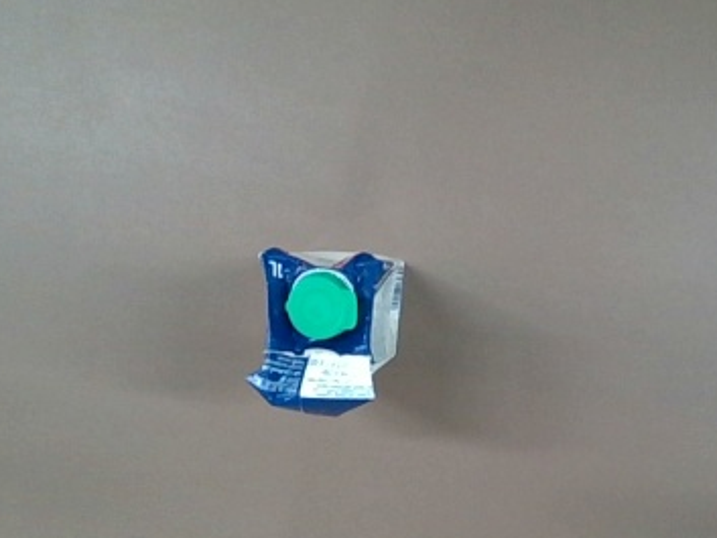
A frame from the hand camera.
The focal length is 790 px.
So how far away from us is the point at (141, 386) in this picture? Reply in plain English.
The point at (141, 386) sits about 59.2 cm away.

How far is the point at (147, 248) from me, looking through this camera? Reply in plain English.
About 59.0 cm.

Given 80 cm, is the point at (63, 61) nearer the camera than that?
yes

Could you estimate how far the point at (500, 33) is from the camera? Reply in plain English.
That's 56.1 cm.

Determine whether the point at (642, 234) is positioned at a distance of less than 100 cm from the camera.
yes

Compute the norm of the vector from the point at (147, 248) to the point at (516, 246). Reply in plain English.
About 26.8 cm, straight-line.

